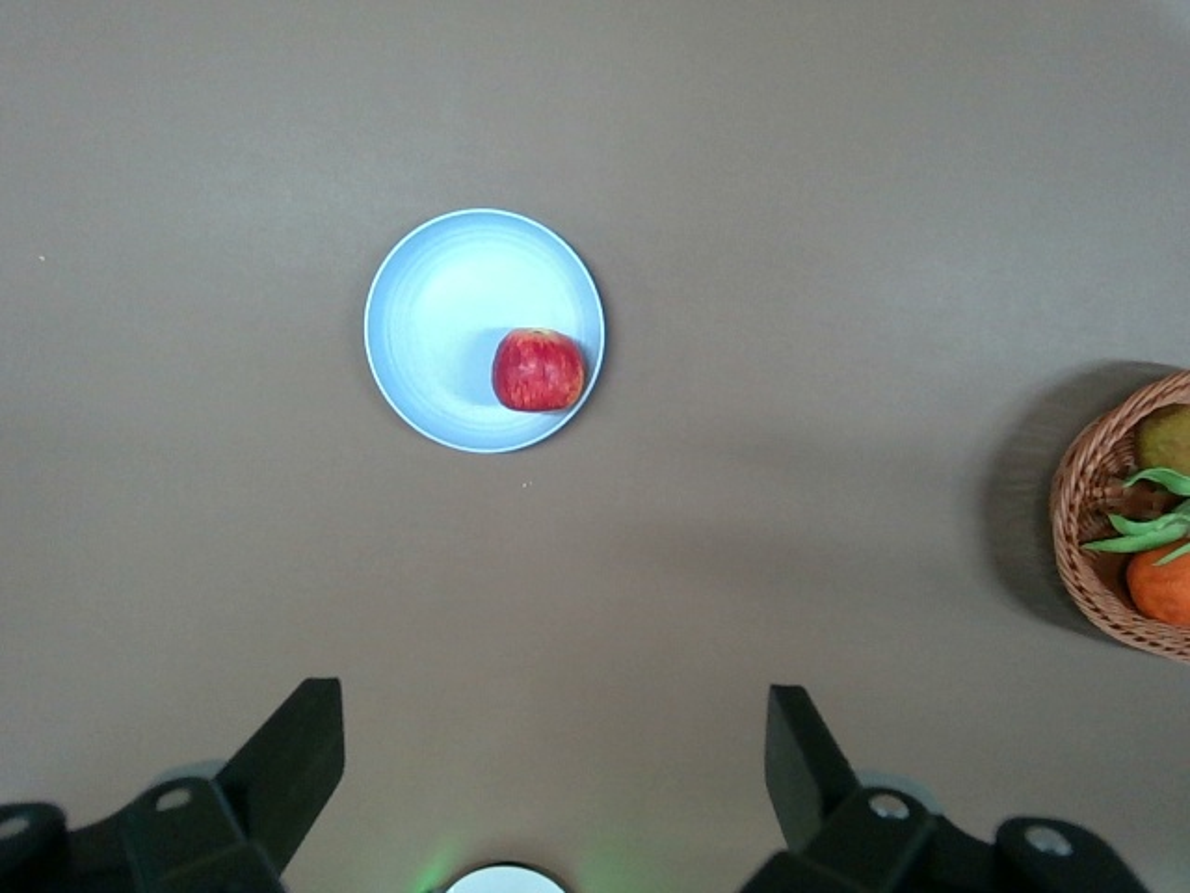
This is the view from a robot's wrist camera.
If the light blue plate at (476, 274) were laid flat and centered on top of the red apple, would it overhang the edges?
Yes.

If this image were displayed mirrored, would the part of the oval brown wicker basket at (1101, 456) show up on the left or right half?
Left.

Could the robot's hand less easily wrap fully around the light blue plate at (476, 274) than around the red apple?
Yes.

